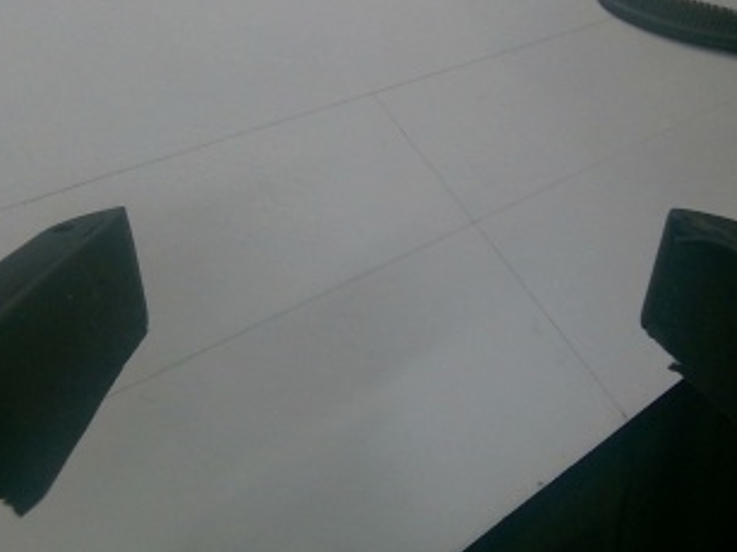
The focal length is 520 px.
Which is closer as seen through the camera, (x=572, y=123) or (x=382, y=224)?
(x=382, y=224)

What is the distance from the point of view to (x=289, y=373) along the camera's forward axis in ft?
0.652

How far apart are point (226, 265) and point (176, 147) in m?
0.067

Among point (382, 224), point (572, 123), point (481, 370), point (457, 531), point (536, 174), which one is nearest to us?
point (457, 531)

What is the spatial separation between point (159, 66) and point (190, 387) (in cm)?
16.9

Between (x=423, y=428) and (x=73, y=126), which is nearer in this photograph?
(x=423, y=428)

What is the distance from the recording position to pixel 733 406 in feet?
0.236

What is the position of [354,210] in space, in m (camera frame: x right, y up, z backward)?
(-0.007, 0.030, -0.241)

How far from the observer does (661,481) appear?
20.6cm

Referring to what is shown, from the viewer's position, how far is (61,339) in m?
0.068

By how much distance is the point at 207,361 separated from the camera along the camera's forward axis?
0.195 m

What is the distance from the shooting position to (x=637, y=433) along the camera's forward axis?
0.703ft

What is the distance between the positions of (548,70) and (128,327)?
0.307m

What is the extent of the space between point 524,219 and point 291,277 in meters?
0.119

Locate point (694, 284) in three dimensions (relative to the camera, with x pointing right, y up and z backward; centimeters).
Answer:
(4.8, -0.1, -7.7)

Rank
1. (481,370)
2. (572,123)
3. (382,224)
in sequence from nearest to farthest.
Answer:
(481,370) < (382,224) < (572,123)

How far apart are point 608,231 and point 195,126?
21.0 centimetres

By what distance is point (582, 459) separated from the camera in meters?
0.205

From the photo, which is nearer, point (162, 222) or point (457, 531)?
point (457, 531)

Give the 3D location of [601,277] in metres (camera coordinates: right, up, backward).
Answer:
(0.111, -0.001, -0.249)

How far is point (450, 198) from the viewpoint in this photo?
25.5cm

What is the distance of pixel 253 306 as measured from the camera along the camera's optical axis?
8.23 inches
